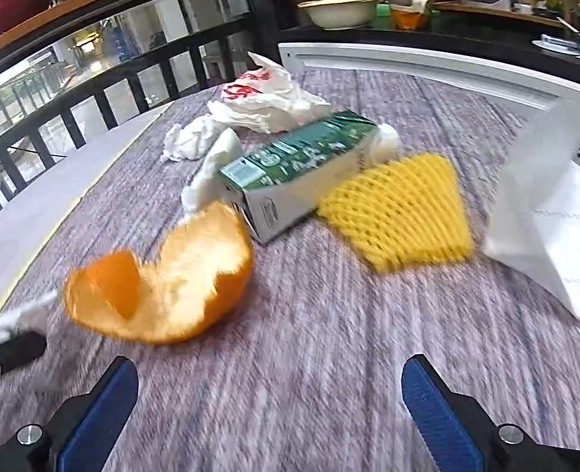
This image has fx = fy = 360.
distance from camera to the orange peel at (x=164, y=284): 18.5 centimeters
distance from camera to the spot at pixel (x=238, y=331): 19.6 centimeters
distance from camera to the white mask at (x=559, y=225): 18.7 centimeters
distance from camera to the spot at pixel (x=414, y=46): 60.5 centimeters
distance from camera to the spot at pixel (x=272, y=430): 14.7 centimeters
